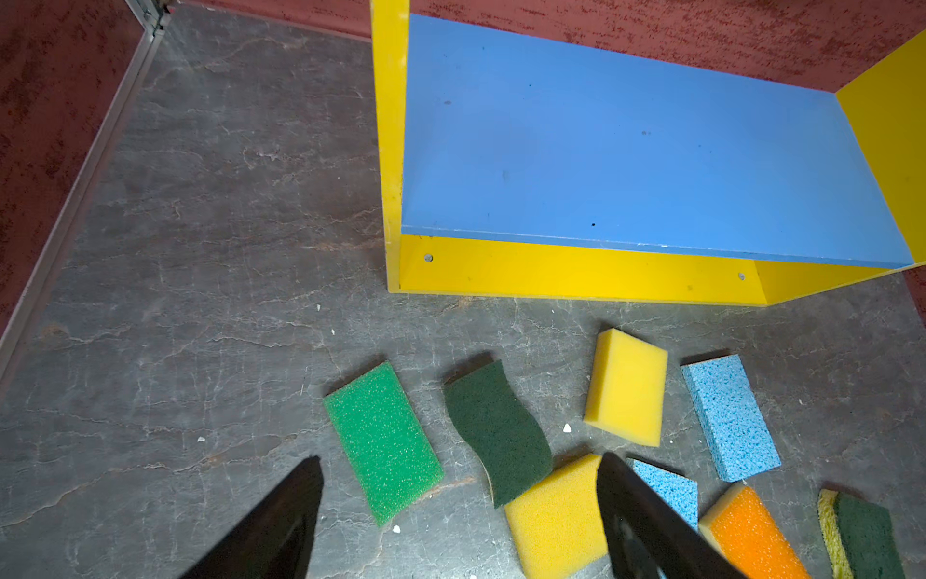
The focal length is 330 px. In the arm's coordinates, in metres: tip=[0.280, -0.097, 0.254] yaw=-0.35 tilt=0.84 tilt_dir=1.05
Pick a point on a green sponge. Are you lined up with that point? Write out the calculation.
Green sponge: at (387, 447)
Spot straight below the gripper: (414, 434)
Error right in the picture ≈ -0.023 m
Error up in the picture ≈ -0.010 m
Picture right, in the arm's axes = (cos(yaw), sin(yaw)) = (cos(-0.35), sin(-0.35)) = (0.939, -0.343)
Picture up, in the arm's axes = (-sin(yaw), cos(yaw)) = (0.343, 0.939)
Move = error right · picture right + error up · picture up = -0.023 · (0.939, -0.343) + (-0.010) · (0.343, 0.939) = (-0.025, -0.002) m
New position = tip + move = (0.280, -0.097) + (-0.025, -0.002) = (0.255, -0.099) m
Length of the move = √((-0.025)² + (-0.002)²) = 0.025 m
Lined up (within 0.02 m)? 0.025 ≥ 0.02, so no
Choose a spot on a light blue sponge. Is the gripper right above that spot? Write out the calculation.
Light blue sponge: at (744, 453)
Spot straight below the gripper: (414, 434)
Error right in the picture ≈ 0.370 m
Error up in the picture ≈ -0.022 m
Picture right, in the arm's axes = (cos(yaw), sin(yaw)) = (cos(-0.35), sin(-0.35)) = (0.939, -0.343)
Picture up, in the arm's axes = (-sin(yaw), cos(yaw)) = (0.343, 0.939)
Move = error right · picture right + error up · picture up = 0.370 · (0.939, -0.343) + (-0.022) · (0.343, 0.939) = (0.340, -0.148) m
New position = tip + move = (0.280, -0.097) + (0.340, -0.148) = (0.620, -0.245) m
Length of the move = √(0.340² + (-0.148)²) = 0.371 m
Lined up (within 0.02 m)? 0.371 ≥ 0.02, so no
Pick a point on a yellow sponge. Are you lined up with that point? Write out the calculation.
Yellow sponge: at (628, 375)
Spot straight below the gripper: (414, 434)
Error right in the picture ≈ 0.225 m
Error up in the picture ≈ 0.054 m
Picture right, in the arm's axes = (cos(yaw), sin(yaw)) = (cos(-0.35), sin(-0.35)) = (0.939, -0.343)
Picture up, in the arm's axes = (-sin(yaw), cos(yaw)) = (0.343, 0.939)
Move = error right · picture right + error up · picture up = 0.225 · (0.939, -0.343) + 0.054 · (0.343, 0.939) = (0.230, -0.026) m
New position = tip + move = (0.280, -0.097) + (0.230, -0.026) = (0.510, -0.123) m
Length of the move = √(0.230² + (-0.026)²) = 0.231 m
Lined up (within 0.02 m)? 0.231 ≥ 0.02, so no
